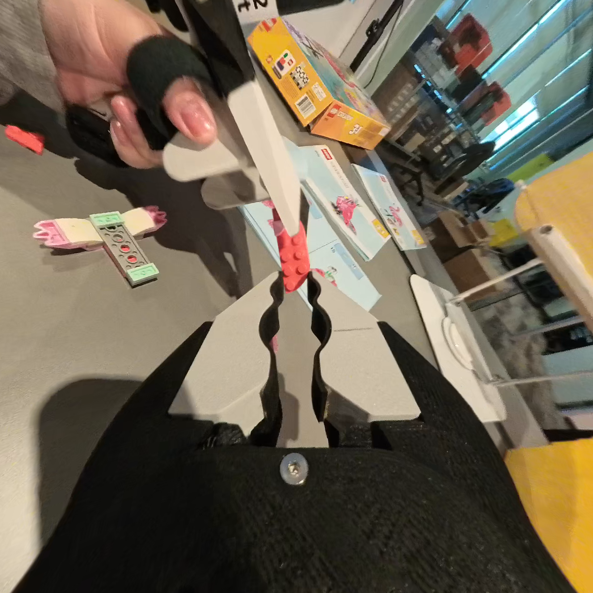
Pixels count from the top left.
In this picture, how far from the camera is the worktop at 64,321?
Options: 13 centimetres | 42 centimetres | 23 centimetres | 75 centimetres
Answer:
13 centimetres
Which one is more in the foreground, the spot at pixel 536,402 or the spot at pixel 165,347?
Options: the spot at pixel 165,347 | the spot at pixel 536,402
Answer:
the spot at pixel 165,347
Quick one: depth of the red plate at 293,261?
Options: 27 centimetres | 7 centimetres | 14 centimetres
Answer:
14 centimetres
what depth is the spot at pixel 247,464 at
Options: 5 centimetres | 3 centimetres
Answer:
5 centimetres
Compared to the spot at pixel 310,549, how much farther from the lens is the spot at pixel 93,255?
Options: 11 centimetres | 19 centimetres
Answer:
11 centimetres
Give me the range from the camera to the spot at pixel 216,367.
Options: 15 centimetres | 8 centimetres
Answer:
8 centimetres
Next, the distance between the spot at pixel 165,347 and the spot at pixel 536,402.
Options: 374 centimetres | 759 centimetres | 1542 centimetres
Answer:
374 centimetres
